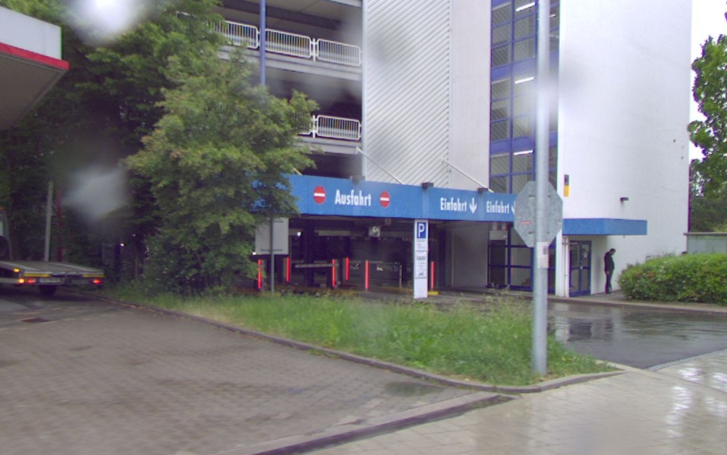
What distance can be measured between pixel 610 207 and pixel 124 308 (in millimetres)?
22694

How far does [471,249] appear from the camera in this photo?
31275 mm

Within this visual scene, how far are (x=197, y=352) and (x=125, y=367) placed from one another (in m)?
1.34

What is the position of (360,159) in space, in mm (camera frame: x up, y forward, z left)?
(3044, 32702, 250)

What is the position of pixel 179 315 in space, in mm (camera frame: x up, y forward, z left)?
(-1589, 12519, 3449)

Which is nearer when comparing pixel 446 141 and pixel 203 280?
pixel 203 280

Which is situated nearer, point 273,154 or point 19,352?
point 19,352

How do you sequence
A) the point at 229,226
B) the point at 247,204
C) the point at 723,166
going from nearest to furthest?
1. the point at 229,226
2. the point at 247,204
3. the point at 723,166

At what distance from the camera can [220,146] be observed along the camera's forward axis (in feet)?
44.2

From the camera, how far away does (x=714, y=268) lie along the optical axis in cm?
2340

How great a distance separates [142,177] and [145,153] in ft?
10.3

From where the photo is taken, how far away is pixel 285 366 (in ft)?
26.4

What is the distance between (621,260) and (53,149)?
931 inches

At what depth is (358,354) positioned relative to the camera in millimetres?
8850

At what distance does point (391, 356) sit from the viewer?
28.5 feet

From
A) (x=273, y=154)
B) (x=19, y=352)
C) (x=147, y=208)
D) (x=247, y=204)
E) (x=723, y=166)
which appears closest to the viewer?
(x=19, y=352)

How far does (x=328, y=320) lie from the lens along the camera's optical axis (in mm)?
10427

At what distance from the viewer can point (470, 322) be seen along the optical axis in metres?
10.0

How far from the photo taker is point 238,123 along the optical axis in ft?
46.6

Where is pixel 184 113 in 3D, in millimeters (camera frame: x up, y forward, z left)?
(2145, 13149, 3499)

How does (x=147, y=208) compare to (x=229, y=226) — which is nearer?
(x=229, y=226)

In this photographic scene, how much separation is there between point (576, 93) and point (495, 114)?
6388mm

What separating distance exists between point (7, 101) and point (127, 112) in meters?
3.13
